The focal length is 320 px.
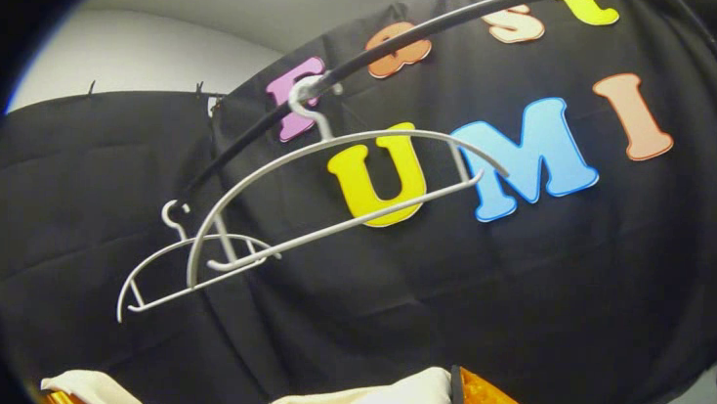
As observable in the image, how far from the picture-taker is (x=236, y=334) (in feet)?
3.572

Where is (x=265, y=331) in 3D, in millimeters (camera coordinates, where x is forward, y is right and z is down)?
(1144, -415, 566)

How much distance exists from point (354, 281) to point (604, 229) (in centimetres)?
76.5

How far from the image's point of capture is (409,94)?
89.0 centimetres

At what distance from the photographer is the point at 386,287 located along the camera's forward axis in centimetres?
90.6

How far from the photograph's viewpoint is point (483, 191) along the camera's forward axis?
0.788 metres

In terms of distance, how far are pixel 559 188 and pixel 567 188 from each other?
0.022 meters

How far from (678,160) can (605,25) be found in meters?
0.546

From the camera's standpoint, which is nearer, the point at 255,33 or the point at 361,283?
the point at 361,283

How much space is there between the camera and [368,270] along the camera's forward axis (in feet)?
3.048

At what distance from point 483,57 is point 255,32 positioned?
7.594 feet

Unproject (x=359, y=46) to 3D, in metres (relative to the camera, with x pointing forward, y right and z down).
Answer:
(0.978, -0.036, -0.616)

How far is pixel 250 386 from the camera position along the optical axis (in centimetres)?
102.7

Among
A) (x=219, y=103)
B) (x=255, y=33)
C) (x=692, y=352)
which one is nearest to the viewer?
(x=692, y=352)

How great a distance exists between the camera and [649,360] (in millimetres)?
559

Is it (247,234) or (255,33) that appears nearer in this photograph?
(247,234)

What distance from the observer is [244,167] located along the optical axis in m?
1.165
